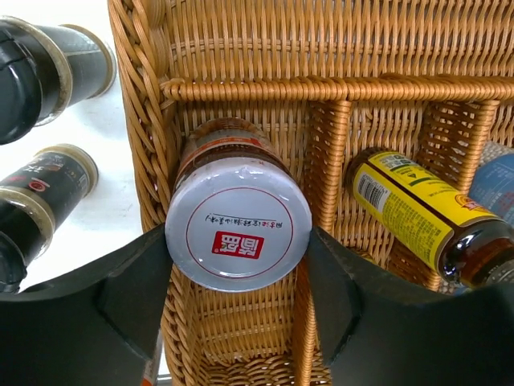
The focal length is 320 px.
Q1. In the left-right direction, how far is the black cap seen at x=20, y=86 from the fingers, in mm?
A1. 67 millimeters to the left

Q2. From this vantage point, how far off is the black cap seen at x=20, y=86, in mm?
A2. 97 millimeters

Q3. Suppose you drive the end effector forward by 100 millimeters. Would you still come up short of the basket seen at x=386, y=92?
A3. no

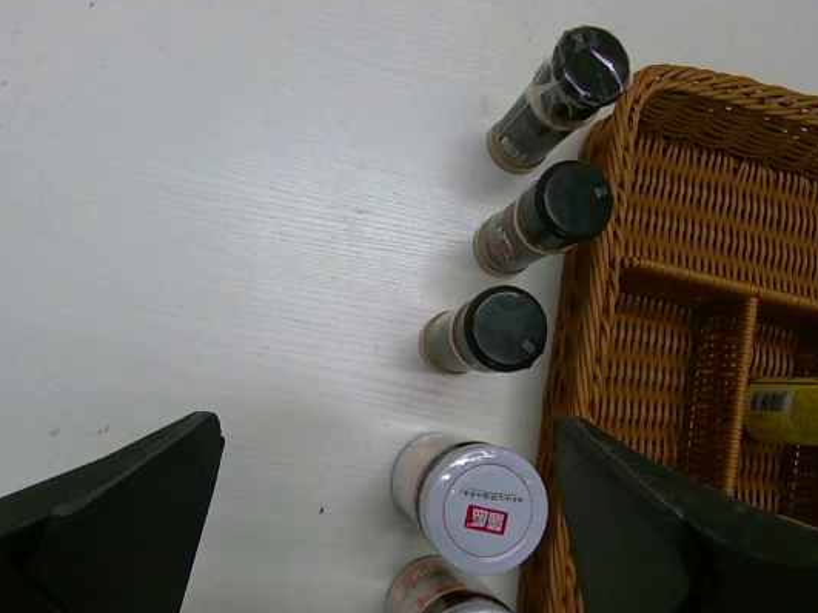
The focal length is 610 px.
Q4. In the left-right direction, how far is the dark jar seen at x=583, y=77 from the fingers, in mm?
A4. 90 millimeters to the right

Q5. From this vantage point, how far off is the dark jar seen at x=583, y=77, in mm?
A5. 291 millimeters

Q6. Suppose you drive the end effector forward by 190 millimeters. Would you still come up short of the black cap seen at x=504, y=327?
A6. no

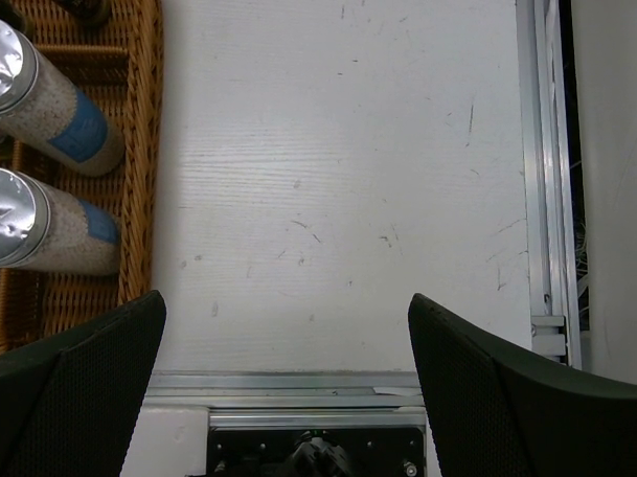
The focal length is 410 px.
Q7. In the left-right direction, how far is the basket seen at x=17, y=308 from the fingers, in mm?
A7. 233 millimeters to the left

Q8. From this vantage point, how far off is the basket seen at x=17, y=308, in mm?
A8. 339 millimeters

